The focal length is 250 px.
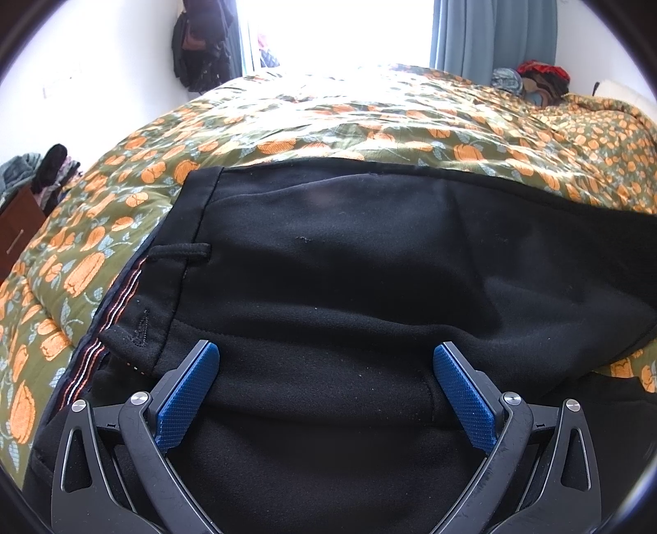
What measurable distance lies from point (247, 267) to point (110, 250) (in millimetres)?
153

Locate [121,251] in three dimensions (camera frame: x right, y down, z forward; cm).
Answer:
(-16.9, -1.7, 16.2)

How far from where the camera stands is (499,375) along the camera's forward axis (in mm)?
87

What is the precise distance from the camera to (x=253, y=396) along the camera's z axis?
0.088m

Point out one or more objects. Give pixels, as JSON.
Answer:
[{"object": "wooden dresser", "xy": [15, 229]}, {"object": "wall", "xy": [130, 58]}]

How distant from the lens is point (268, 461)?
0.242 ft

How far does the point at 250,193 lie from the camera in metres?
0.172

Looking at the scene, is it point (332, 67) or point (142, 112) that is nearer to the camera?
point (332, 67)

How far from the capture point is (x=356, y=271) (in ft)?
0.397

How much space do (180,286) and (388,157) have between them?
0.704 feet

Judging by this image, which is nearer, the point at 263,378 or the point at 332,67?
the point at 263,378

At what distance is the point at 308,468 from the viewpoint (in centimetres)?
7.3

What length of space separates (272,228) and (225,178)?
8.8 cm

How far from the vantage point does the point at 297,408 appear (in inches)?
3.30

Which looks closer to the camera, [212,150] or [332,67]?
[212,150]

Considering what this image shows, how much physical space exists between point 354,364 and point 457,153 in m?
0.271

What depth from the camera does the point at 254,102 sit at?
43.1cm

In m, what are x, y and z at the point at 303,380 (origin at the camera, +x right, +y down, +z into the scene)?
(-0.008, 0.042, 0.092)
